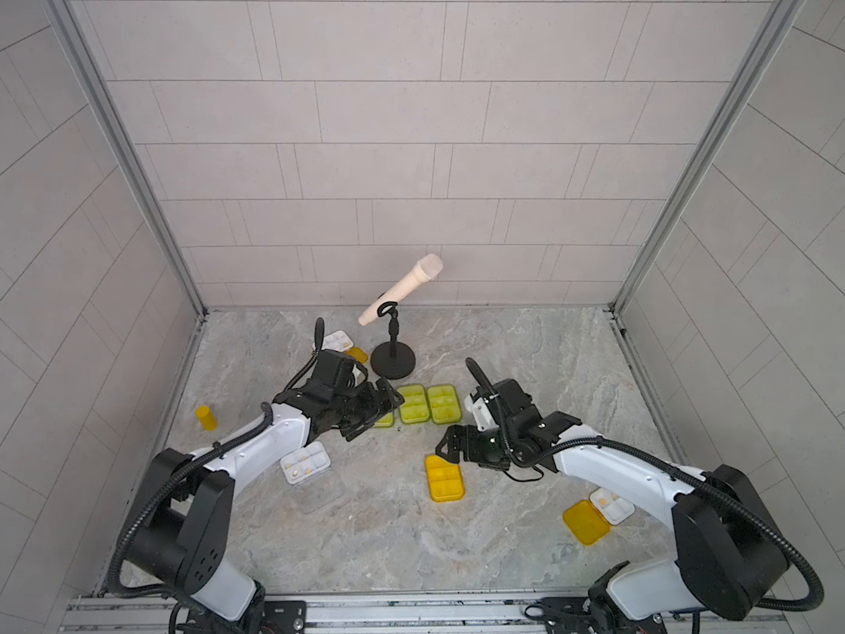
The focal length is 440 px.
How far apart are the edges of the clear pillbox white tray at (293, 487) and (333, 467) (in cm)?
8.7
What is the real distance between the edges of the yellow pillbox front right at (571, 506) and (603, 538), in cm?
7.8
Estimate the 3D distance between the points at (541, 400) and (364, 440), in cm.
42.6
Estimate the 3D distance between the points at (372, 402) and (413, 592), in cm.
34.8
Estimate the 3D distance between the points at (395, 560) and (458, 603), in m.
0.130
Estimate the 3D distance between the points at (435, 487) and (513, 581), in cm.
21.5
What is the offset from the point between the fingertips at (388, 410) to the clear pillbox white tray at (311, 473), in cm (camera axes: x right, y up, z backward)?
-15.8, -13.1, -1.7
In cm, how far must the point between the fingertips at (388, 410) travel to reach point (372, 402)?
10.7
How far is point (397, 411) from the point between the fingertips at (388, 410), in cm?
12.4
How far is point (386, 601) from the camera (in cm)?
77.1
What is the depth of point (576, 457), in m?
0.579
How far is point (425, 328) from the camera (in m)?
1.189
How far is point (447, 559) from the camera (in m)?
0.813
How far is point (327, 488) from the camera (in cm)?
89.9
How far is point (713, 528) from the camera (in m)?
0.421
